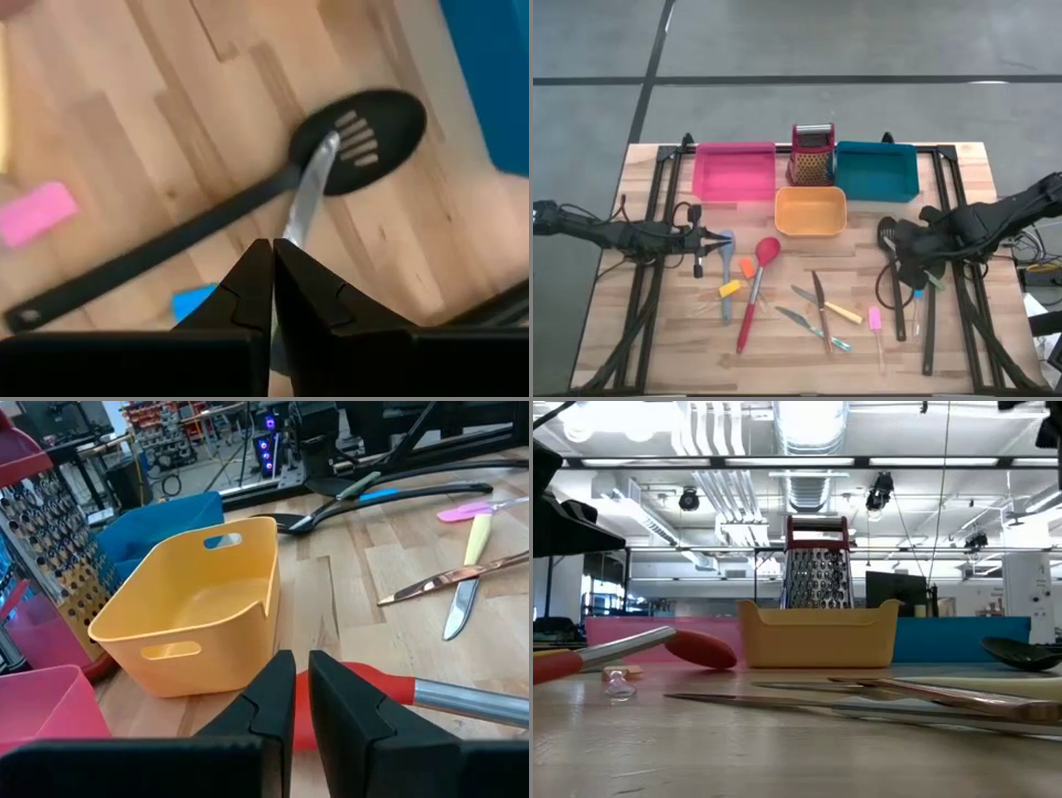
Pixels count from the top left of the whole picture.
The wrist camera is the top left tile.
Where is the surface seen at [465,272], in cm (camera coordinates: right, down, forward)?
(16.8, 6.2, 31.0)

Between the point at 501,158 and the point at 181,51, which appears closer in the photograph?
the point at 181,51

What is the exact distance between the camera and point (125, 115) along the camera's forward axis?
26.0 cm

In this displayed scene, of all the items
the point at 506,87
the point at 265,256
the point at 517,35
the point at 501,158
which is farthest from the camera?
the point at 501,158

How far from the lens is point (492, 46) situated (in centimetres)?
26.6

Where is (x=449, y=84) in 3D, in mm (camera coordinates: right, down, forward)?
(148, -92, 296)

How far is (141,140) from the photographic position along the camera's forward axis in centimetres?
26.3

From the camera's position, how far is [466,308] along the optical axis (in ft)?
1.026

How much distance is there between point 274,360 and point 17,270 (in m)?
0.208

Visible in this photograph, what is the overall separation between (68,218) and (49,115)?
78mm

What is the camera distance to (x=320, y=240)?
289 millimetres

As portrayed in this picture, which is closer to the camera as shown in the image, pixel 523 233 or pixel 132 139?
pixel 132 139

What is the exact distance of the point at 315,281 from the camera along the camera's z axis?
77mm

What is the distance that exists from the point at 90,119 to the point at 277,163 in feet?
0.475

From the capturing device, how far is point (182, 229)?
0.865 ft

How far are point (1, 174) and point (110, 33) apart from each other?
0.131m

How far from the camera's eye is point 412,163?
296 millimetres

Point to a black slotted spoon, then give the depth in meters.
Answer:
[355,130], 0.266 meters
